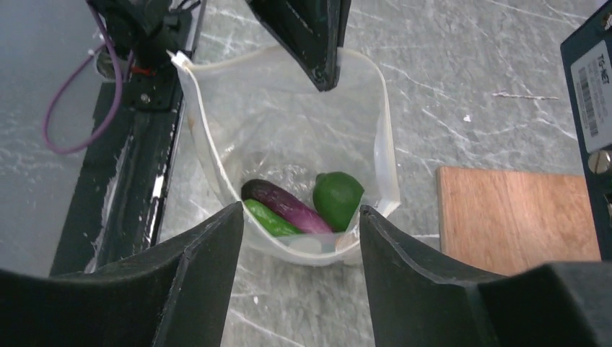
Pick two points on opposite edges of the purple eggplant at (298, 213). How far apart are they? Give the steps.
Real span ≈ 12.3 cm
Edge pixels: (244, 184), (332, 231)
Apparent span = sqrt((332 - 244)^2 + (231 - 184)^2) = 100 px
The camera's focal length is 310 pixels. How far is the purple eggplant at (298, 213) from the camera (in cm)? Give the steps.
Depth = focal length * real span / apparent span = 310 * 12.3 / 100 = 38.1 cm
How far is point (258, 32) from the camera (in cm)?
53.3
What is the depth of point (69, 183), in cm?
42.9
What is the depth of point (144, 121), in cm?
46.6
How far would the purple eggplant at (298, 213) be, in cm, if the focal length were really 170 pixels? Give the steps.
Depth = focal length * real span / apparent span = 170 * 12.3 / 100 = 20.9 cm
